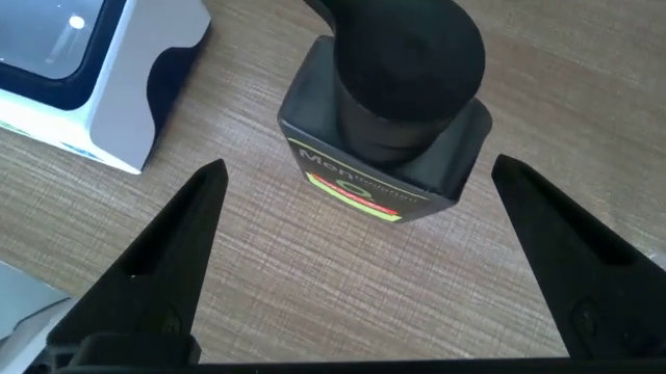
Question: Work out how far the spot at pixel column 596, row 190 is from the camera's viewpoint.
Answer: 20.2 cm.

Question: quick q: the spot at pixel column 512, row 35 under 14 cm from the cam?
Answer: No.

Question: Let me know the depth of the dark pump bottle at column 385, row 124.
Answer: 7.2 cm.

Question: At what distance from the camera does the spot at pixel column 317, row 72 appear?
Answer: 10.3 cm.

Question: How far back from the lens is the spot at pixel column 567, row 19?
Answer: 21.4 cm.

